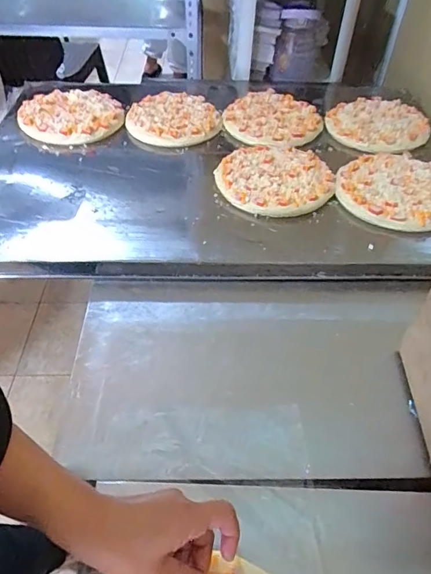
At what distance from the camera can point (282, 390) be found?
527 mm

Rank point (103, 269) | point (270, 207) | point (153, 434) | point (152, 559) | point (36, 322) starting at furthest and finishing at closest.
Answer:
point (36, 322)
point (270, 207)
point (103, 269)
point (153, 434)
point (152, 559)

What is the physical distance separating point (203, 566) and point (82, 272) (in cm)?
42.1

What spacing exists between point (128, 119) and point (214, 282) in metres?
0.439

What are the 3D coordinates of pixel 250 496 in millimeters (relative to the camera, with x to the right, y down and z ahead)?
(36, 214, 447)

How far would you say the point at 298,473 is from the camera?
466 mm

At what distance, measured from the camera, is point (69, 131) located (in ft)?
2.742

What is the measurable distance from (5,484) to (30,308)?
4.374 ft

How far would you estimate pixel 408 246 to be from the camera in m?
0.688

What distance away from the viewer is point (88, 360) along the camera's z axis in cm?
54.9

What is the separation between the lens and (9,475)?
326mm

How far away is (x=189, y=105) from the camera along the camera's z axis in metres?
0.923

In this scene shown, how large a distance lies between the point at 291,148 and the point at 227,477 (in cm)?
59.6

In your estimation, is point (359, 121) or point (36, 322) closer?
point (359, 121)

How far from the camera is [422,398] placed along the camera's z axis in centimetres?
50.0

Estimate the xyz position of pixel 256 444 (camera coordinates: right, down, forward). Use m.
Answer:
(0.046, 0.174, 0.485)

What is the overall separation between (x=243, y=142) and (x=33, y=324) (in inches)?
41.14

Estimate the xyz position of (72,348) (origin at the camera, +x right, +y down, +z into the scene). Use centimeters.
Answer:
(-48.0, 20.5, 146.5)

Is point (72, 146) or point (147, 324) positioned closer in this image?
point (147, 324)

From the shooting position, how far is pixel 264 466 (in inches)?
18.45

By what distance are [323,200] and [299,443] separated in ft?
1.347

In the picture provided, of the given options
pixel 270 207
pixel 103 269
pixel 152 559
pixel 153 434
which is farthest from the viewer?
pixel 270 207
